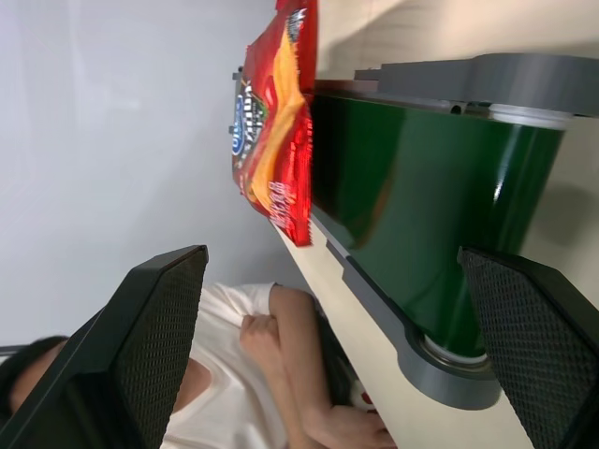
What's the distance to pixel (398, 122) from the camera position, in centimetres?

14.5 cm

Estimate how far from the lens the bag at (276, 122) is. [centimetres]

21.9 cm

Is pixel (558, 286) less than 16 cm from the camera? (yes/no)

yes

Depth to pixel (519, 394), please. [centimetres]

7.5 cm

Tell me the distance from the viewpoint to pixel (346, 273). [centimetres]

20.2 cm

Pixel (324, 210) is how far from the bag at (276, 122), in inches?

2.4 in

